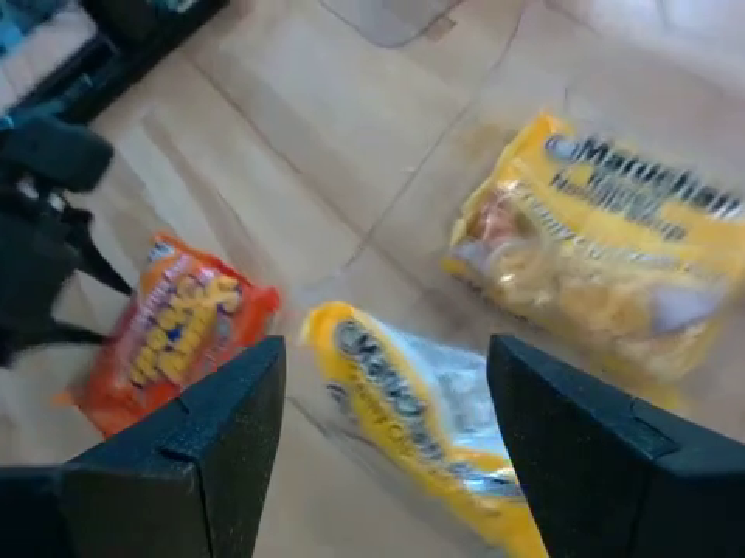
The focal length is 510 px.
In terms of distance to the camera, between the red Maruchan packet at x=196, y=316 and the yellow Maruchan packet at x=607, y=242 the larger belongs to the red Maruchan packet.
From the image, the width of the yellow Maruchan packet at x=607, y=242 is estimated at 13.1 centimetres.
